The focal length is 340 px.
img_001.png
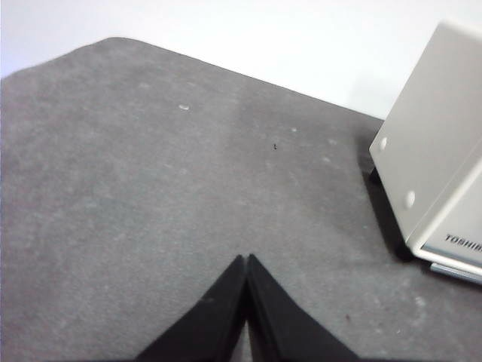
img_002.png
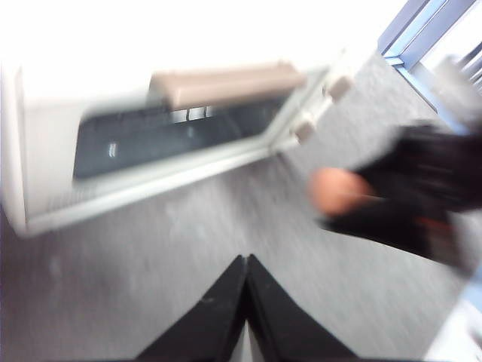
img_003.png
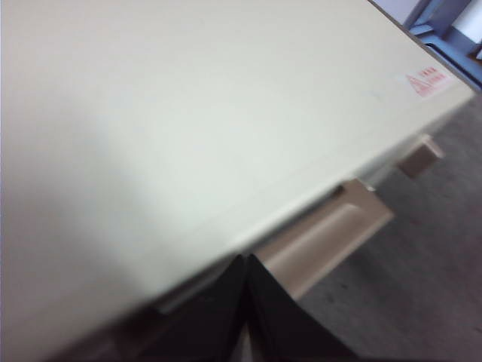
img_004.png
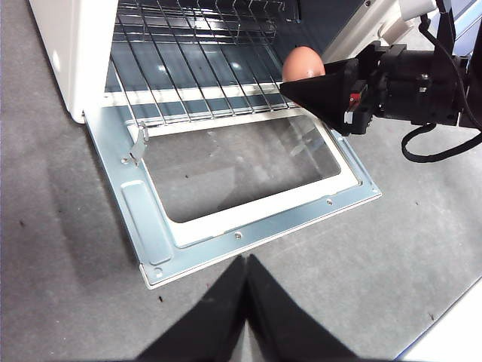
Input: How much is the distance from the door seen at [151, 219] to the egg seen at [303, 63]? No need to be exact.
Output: About 23 cm, straight-line.
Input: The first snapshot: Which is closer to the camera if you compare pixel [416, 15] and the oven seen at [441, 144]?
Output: Going with the oven seen at [441, 144].
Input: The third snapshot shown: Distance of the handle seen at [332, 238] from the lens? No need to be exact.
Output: I'd estimate 15 cm.
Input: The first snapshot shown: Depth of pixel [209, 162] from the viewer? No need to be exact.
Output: Pixel [209, 162] sits about 39 cm away.
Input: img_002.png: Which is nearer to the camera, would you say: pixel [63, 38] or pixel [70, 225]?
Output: Pixel [63, 38], by the look of it.
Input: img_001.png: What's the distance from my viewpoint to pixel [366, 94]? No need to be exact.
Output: Roughly 70 cm.
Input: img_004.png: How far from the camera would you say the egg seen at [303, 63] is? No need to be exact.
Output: 37 cm.
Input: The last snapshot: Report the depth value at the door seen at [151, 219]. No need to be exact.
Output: The door seen at [151, 219] sits about 27 cm away.
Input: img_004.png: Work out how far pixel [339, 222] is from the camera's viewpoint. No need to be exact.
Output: Roughly 42 cm from the viewpoint.
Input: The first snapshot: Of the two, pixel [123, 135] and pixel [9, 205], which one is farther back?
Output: Pixel [123, 135] is the more distant one.
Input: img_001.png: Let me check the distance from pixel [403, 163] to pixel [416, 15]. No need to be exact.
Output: Around 39 cm.
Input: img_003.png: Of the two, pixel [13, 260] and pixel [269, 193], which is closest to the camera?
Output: The closer one is pixel [13, 260].
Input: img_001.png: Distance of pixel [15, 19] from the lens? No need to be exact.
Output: Roughly 67 cm.
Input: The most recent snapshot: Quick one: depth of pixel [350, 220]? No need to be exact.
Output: Somewhere near 43 cm.
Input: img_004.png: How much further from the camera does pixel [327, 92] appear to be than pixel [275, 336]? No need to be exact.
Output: Depth difference is 28 cm.
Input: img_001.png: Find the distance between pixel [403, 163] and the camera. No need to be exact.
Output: It's roughly 37 cm from the lens.
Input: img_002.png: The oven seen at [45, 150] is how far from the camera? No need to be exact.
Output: Roughly 22 cm.
